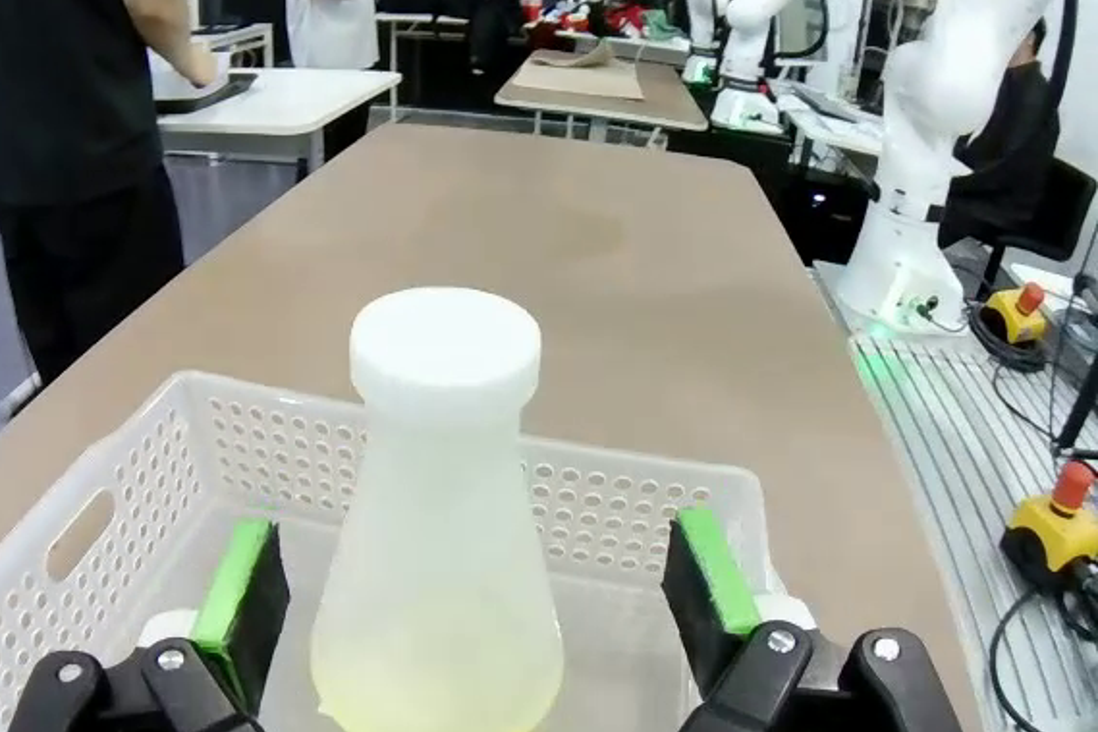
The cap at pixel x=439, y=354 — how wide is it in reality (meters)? My estimate is 0.047 m.
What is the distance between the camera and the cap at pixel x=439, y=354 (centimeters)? 17.1 cm from the camera.
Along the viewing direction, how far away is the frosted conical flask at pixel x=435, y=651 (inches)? Roughly 7.7 in.
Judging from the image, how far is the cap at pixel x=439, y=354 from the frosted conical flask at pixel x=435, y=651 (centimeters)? approx 9.4 cm
